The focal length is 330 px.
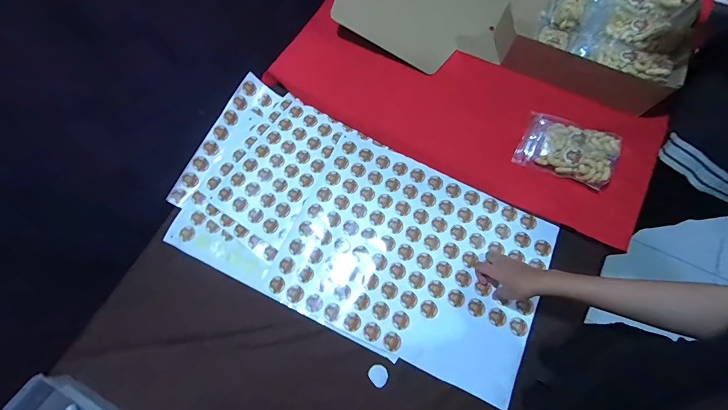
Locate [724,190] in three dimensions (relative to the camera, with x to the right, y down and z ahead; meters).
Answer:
(0.665, -0.027, 0.603)

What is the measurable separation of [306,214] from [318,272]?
0.12 metres

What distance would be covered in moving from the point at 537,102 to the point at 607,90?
0.441ft

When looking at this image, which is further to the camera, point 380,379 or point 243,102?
point 243,102

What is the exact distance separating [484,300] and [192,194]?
612mm

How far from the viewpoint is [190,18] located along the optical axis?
1.858ft

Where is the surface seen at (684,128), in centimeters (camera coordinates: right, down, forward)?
(62.4, -14.9, 63.6)

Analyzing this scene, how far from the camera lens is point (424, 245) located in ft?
2.07

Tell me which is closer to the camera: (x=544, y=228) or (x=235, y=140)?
(x=544, y=228)

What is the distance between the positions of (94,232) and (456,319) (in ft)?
2.27

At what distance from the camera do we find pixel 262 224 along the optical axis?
2.127 feet

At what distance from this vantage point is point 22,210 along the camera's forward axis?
52.9cm

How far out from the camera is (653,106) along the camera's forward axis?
650 millimetres

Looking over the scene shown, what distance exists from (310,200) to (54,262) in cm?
45.7

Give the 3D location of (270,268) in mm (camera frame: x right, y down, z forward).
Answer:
(-176, 121, 616)

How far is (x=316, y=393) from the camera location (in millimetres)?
564

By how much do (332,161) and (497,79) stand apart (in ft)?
1.24

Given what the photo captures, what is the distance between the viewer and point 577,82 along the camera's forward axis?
674 mm

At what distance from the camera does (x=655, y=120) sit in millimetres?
678

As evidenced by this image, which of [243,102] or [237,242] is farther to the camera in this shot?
[243,102]

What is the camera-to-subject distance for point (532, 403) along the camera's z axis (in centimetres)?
58.0
